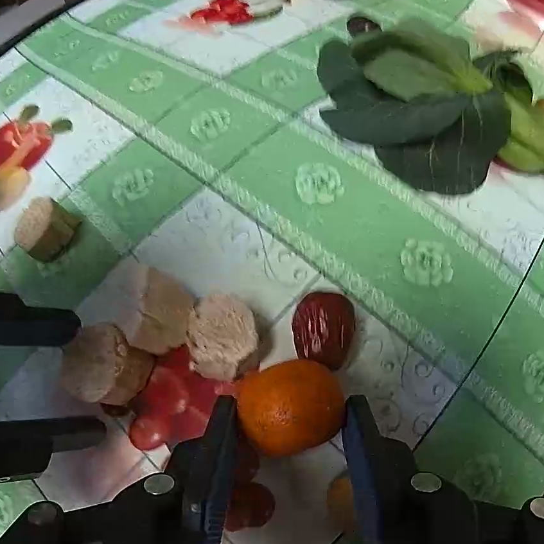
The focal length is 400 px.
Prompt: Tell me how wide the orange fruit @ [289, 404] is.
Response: 3.0 centimetres

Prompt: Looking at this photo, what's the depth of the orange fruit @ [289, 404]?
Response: 10.4 centimetres

